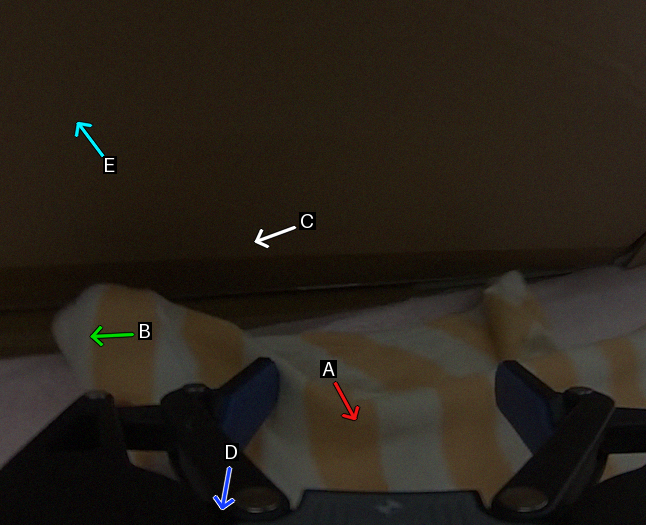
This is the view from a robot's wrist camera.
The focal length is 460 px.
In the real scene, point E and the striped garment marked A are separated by 14.7 centimetres, point to point.
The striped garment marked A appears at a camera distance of 16.5 centimetres.
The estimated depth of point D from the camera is 6.3 centimetres.
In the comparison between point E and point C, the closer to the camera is point E.
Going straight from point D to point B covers 11.1 centimetres.
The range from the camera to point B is 15.0 centimetres.
